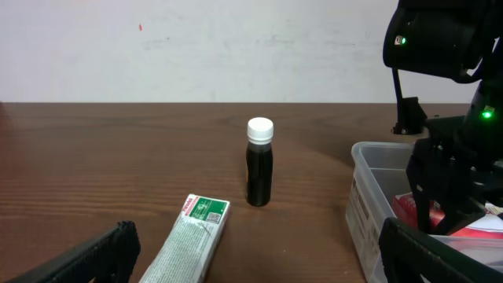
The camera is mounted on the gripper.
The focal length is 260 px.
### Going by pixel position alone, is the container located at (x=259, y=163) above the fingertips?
yes

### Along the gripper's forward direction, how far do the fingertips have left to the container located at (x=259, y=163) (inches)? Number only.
7.5

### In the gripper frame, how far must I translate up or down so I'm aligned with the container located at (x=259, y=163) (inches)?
3.3 down

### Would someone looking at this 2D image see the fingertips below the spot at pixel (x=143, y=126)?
yes

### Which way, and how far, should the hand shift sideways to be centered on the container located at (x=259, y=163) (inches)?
0.3 to the right

